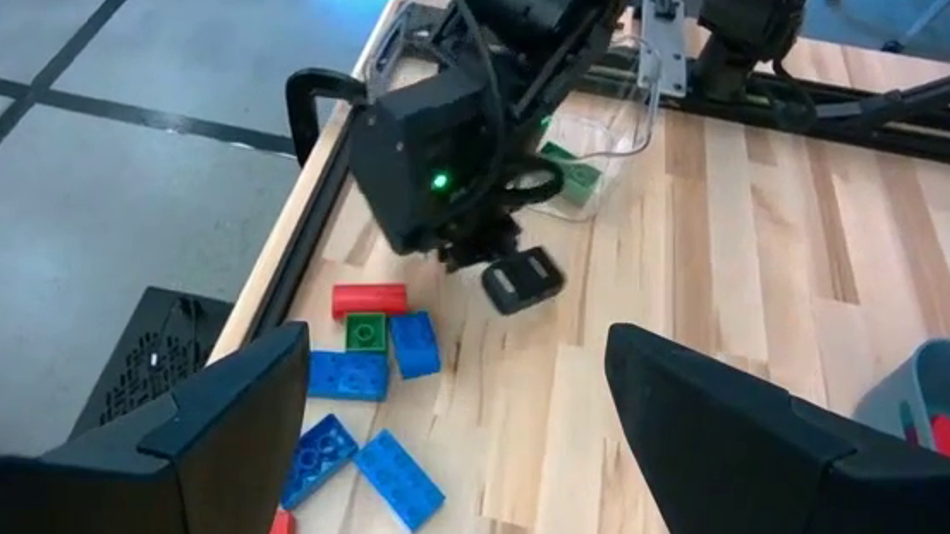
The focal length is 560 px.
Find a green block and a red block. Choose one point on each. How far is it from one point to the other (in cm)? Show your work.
Green block: at (366, 339), depth ~ 44.3 cm
Red block: at (356, 299), depth ~ 45.8 cm
Difference in the image plane ~ 3.2 cm
Depth difference = 45.8 - 44.3 = 1.5 cm
Total distance = sqrt(difference in the image plane**2 + depth difference**2) = sqrt(3.2**2 + 1.5**2) = 3.5 cm
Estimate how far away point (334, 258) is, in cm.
50.5
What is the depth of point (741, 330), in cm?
47.6
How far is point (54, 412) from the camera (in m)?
1.252
